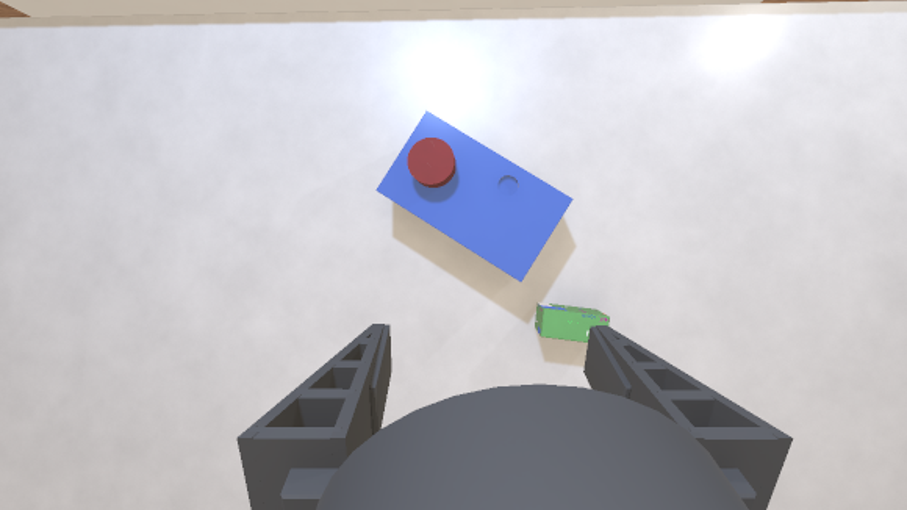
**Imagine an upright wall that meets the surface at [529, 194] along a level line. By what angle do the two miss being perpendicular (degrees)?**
approximately 0°

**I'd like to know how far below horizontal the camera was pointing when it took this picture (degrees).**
approximately 86°

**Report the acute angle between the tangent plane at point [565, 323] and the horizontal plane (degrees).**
approximately 0°

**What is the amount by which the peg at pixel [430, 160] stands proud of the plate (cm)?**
approximately 2 cm

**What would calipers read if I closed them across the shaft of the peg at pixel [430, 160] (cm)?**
approximately 4 cm

